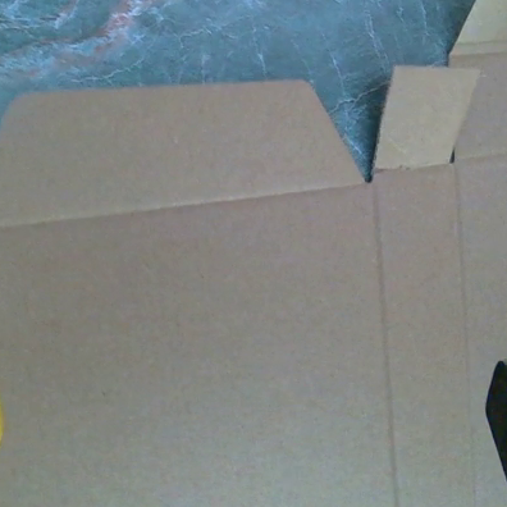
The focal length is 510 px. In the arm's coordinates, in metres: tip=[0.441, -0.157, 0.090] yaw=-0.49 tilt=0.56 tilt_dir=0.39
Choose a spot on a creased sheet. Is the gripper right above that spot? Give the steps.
Creased sheet: pixel (165, 314)
Where the gripper would land: (160, 302)
Gap right in the picture ≈ 0.002 m
Gap up in the picture ≈ -0.004 m
Picture right, in the arm's axes = (cos(yaw), sin(yaw)) = (cos(-0.49), sin(-0.49)) = (0.882, -0.471)
Picture up, in the arm's axes = (-sin(yaw), cos(yaw)) = (0.471, 0.882)
Move = gap right × picture right + gap up × picture up = 0.002 × (0.882, -0.471) + (-0.004) × (0.471, 0.882) = (0.000, -0.004) m
Target = tip + move = (0.441, -0.157) + (0.000, -0.004) = (0.441, -0.161) m
Distance to move = √(0.000² + (-0.004)²) = 0.004 m
Lined up (within 0.02 m)? 0.004 < 0.02, so yes
